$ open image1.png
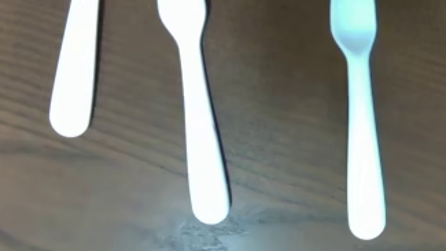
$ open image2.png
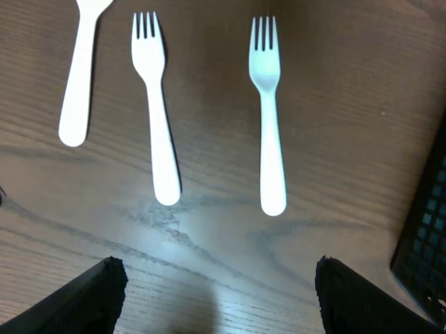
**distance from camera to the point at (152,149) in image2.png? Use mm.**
The camera sees the point at (152,149) in image2.png at a depth of 256 millimeters.

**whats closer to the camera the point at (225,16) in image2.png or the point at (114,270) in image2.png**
Depth-wise, of the point at (225,16) in image2.png and the point at (114,270) in image2.png, the nearer is the point at (114,270) in image2.png.

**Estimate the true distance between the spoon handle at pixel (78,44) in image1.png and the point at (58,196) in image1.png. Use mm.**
The direct distance between the spoon handle at pixel (78,44) in image1.png and the point at (58,196) in image1.png works out to 89 millimeters.

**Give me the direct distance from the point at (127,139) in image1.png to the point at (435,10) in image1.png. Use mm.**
In the real scene, the point at (127,139) in image1.png and the point at (435,10) in image1.png are separated by 190 millimeters, point to point.

